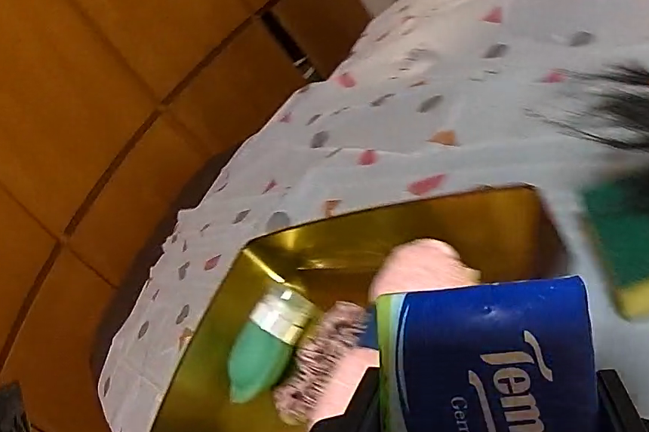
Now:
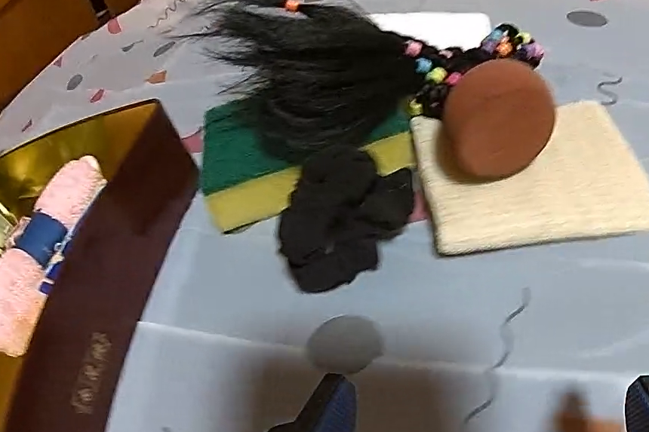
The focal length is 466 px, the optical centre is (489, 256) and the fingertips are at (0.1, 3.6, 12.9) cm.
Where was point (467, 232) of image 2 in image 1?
out of view
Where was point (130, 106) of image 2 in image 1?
[488, 190]
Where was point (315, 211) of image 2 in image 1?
out of view
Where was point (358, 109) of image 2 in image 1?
out of view
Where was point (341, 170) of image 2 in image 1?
out of view
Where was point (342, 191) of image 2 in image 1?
out of view
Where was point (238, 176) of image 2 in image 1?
out of view
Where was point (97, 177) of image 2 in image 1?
[459, 266]
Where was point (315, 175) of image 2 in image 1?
out of view
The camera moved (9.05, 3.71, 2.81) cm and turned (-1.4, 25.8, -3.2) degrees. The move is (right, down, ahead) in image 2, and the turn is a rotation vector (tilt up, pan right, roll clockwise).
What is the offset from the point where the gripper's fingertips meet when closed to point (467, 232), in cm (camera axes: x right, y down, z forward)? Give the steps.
Match in image 1: out of view, so can't triangulate
Depth ≈ 18.4 cm
Right of the camera = (x − centre x) × depth ÷ focal length = (467 − 489) × 18.4 ÷ 466 = -0.9 cm
Down from the camera = (y − centre y) × depth ÷ focal length = (232 − 256) × 18.4 ÷ 466 = -0.9 cm
Offset = (right, down, depth) − fingertips = (-0.9, -0.9, 18.4) − (0.1, 3.6, 12.9) = (-1.0, -4.5, 5.5) cm
Between the fingers? no
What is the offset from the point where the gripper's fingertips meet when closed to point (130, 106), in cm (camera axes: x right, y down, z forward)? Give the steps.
Match in image 1: (488, 190)
Lens distortion: too large to triangulate
Depth ≈ 18.8 cm
Right of the camera ≈ -19.6 cm
Down from the camera ≈ -8.2 cm
Offset = (right, down, depth) − fingertips = (-19.6, -8.2, 18.8) − (0.1, 3.6, 12.9) = (-19.7, -11.8, 5.9) cm
Between the fingers? no
